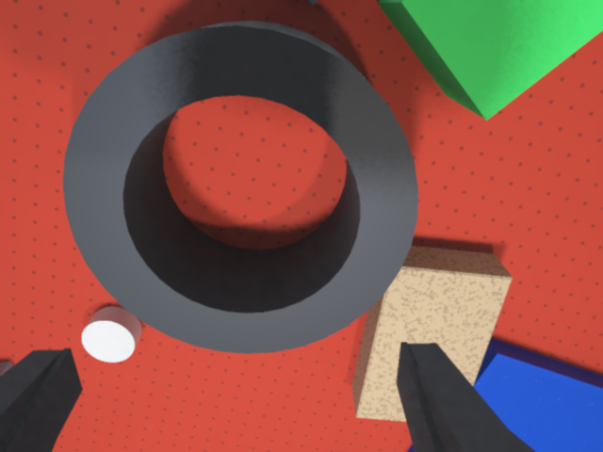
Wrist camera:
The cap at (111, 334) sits 215mm from the camera.
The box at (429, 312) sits 198mm from the camera.
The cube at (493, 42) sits 131mm from the camera.
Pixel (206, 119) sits 184mm from the camera.
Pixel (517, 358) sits 223mm from the camera.
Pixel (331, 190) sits 197mm from the camera.
